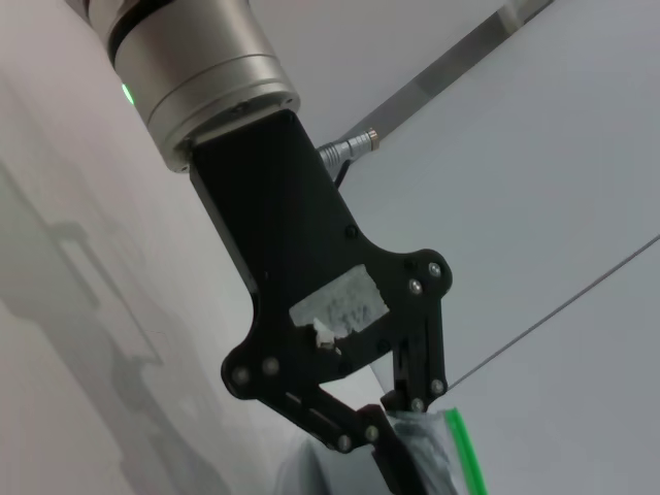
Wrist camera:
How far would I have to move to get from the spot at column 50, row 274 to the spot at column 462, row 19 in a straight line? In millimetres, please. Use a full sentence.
As the crow flies, the spot at column 50, row 274 to the spot at column 462, row 19 is 731mm.
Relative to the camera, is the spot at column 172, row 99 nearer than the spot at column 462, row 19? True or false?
true
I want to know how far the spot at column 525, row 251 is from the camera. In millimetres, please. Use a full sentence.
The depth at the spot at column 525, row 251 is 631mm.
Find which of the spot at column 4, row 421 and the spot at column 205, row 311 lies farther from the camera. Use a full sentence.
Between the spot at column 4, row 421 and the spot at column 205, row 311, the object deeper in the scene is the spot at column 205, row 311.
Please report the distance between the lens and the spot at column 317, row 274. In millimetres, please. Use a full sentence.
The spot at column 317, row 274 has a depth from the camera of 176mm.
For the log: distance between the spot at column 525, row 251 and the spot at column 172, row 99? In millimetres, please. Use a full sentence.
Measured point to point, the spot at column 525, row 251 and the spot at column 172, row 99 are 509mm apart.
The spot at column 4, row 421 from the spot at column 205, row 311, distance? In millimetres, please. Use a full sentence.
The actual distance between the spot at column 4, row 421 and the spot at column 205, row 311 is close to 156mm.
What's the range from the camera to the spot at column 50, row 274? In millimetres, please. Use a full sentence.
The spot at column 50, row 274 lies at roughly 209mm from the camera.
